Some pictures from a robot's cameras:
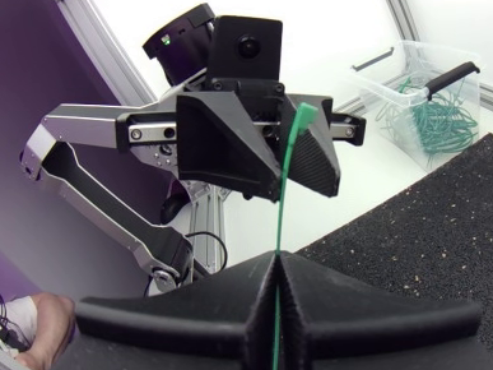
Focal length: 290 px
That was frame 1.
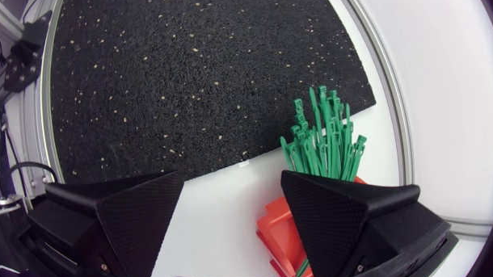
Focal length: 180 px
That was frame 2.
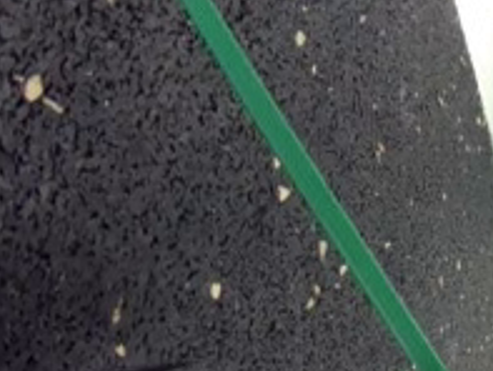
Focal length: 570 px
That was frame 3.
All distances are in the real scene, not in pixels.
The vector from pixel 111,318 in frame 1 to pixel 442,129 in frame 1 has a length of 52.8cm.
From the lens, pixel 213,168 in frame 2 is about 23.0cm away.
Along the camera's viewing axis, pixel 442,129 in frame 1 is 41.0cm out.
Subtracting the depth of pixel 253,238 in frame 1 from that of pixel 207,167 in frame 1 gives -43.5cm.
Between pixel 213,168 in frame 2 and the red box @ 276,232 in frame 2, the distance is 14.6cm.
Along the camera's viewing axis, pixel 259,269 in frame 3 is 17.2cm out.
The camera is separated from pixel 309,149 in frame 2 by 17.0cm.
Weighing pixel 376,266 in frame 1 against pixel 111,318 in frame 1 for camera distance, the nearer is pixel 111,318 in frame 1.
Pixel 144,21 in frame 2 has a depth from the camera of 20.7cm.
